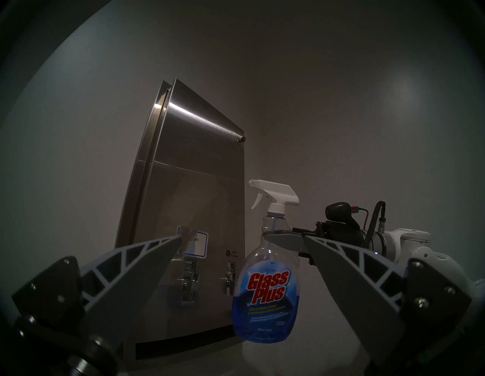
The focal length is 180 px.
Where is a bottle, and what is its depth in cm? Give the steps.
Pixel: (266, 291)
Edges: (259, 342), (281, 184)
Apparent size = sqrt((281 - 259)^2 + (342 - 184)^2) = 160 px
Physical size ≈ 26.9 cm
Distance from the camera = focal length * physical size / apparent size = 180 * 26.9 / 160 = 30.3 cm
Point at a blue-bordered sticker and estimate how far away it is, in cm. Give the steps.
Pixel: (197, 247)
Edges: (194, 256), (198, 231)
Apparent size = sqrt((198 - 194)^2 + (256 - 231)^2) = 25 px
Physical size ≈ 5.6 cm
Distance from the camera = focal length * physical size / apparent size = 180 * 5.6 / 25 = 40.3 cm
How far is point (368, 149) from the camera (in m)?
0.653
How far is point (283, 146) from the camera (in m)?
0.883
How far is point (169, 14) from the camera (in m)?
0.611
